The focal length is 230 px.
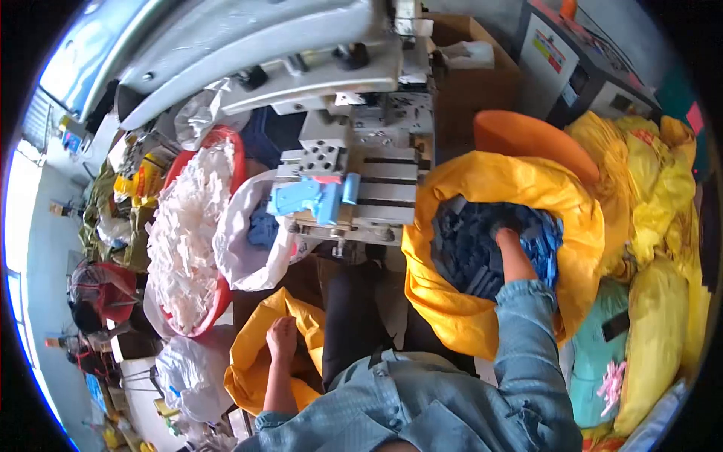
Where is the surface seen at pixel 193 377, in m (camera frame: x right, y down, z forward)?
(-0.565, 0.481, 0.500)

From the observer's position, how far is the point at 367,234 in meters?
0.392

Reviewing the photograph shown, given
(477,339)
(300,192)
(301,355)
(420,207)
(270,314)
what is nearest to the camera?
(300,192)

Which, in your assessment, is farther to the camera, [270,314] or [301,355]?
[301,355]

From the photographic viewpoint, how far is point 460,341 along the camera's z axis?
1.273 feet

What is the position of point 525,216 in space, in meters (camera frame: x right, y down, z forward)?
(0.461, -0.047, 0.547)

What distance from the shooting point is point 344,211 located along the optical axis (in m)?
0.323

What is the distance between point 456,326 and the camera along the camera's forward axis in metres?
0.386

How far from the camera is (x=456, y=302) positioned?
425mm

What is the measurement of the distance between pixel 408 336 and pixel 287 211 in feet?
1.451

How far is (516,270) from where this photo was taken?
387mm

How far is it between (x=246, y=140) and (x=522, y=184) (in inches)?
47.88

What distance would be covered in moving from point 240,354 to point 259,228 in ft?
1.667

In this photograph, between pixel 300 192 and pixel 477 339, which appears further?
pixel 477 339

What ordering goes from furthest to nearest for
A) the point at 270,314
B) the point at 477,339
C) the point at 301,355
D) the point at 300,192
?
1. the point at 301,355
2. the point at 270,314
3. the point at 477,339
4. the point at 300,192

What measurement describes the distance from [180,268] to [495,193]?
1055mm

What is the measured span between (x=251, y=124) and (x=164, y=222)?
0.651 metres

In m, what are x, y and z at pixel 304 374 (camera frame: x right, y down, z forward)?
(-0.284, 0.678, 0.939)

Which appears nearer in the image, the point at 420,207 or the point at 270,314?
the point at 420,207

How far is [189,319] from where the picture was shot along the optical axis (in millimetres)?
677

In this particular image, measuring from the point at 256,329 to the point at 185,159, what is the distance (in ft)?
3.016

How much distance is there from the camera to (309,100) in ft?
0.641

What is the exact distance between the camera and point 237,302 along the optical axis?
0.835m
